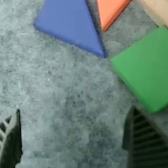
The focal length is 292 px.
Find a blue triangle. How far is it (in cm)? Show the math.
Pixel: (69, 12)
Endpoints: (35, 28), (89, 7)
Apparent size = √((89 − 35)² + (28 − 7)²) = 58 px
True size ≈ 3.4 cm
Depth = focal length × true size / apparent size = 292 × 3.4 / 58 = 17.1 cm
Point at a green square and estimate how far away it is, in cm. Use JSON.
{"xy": [159, 67], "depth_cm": 15.1}
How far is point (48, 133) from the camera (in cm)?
16.0
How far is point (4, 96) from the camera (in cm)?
17.2
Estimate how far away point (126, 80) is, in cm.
15.3
